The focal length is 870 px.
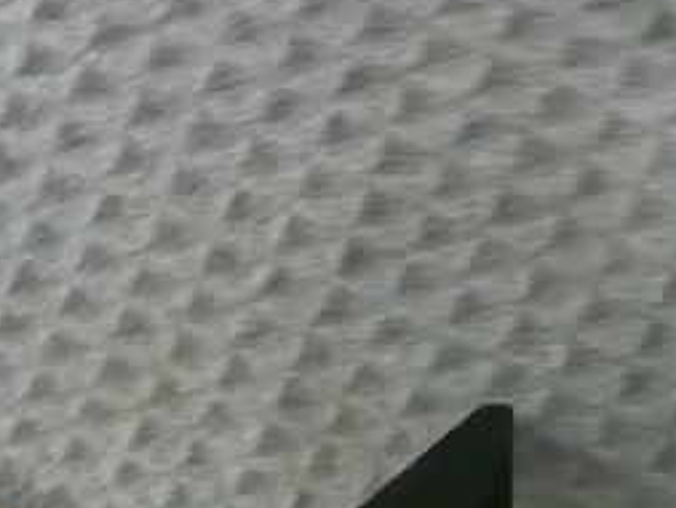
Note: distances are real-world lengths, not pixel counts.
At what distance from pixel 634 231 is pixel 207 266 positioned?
0.05 meters

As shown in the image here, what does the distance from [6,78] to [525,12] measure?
5.9 centimetres

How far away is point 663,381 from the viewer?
9.9 cm

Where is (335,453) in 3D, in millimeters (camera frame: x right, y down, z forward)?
(0, 24, 106)

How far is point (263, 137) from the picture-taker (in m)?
0.10

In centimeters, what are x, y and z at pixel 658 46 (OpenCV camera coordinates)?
(3.6, -2.4, 9.5)

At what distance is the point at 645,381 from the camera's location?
100 mm

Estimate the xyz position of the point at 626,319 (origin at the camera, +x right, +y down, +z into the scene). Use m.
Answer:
(0.034, 0.008, 0.100)

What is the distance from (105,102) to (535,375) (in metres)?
0.06

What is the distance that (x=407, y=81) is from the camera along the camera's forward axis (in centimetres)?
9.7

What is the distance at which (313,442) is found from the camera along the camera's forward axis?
106 millimetres

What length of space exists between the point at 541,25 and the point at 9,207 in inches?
2.56

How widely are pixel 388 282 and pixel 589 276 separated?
23mm

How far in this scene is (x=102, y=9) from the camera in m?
0.11

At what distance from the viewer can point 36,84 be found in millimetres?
109

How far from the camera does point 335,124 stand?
0.10m

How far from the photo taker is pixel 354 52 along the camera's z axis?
0.10 metres
